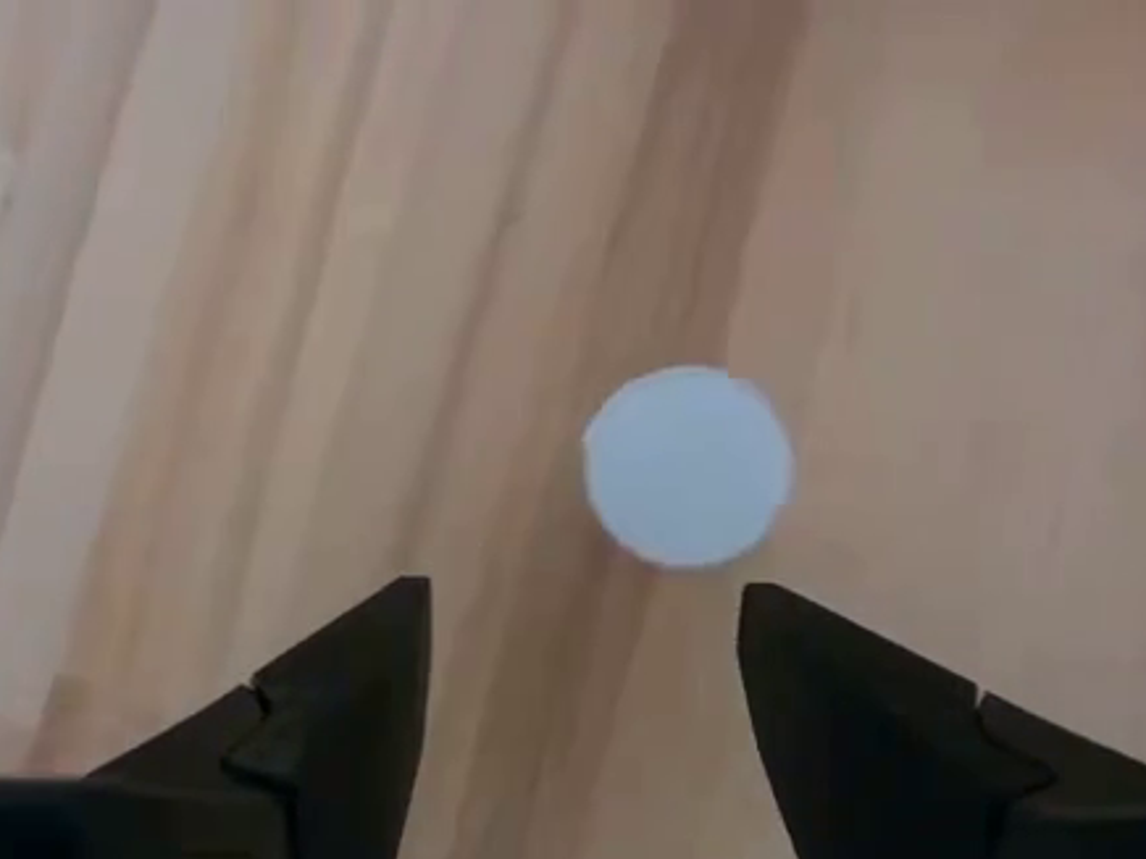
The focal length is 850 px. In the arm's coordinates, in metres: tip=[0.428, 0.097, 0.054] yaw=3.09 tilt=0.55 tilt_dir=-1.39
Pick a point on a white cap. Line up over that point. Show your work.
White cap: at (684, 442)
Where the gripper would land: (619, 632)
Gap right in the picture ≈ 0.011 m
Gap up in the picture ≈ 0.024 m
Picture right, in the arm's axes = (cos(yaw), sin(yaw)) = (cos(3.09), sin(3.09)) = (-0.999, 0.052)
Picture up, in the arm's axes = (-sin(yaw), cos(yaw)) = (-0.052, -0.999)
Move = gap right × picture right + gap up × picture up = 0.011 × (-0.999, 0.052) + 0.024 × (-0.052, -0.999) = (-0.012, -0.023) m
New position = tip + move = (0.428, 0.097) + (-0.012, -0.023) = (0.416, 0.074) m
Distance to move = √((-0.012)² + (-0.023)²) = 0.026 m
Lined up already (within 0.02 m)? 0.026 ≥ 0.02, so no
